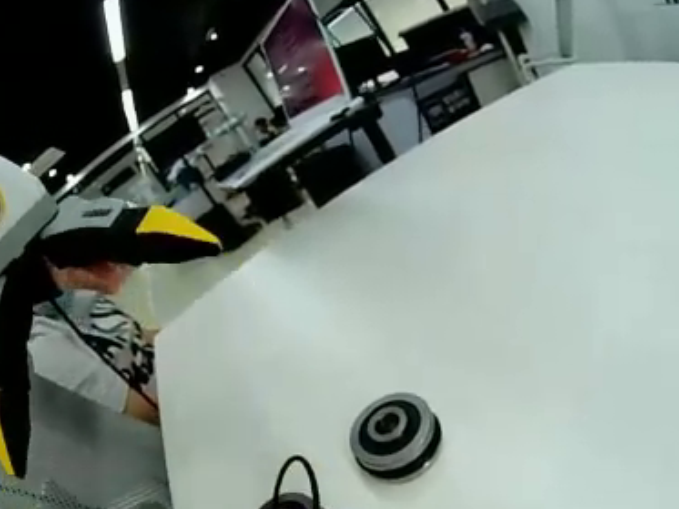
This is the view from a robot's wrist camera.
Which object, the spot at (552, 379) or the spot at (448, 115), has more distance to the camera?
spot at (448, 115)

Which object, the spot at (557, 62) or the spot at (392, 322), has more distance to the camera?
spot at (557, 62)

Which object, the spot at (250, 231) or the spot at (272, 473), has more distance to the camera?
spot at (250, 231)

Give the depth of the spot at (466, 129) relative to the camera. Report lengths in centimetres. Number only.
59.8

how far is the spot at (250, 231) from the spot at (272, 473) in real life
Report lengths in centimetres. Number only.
320.1

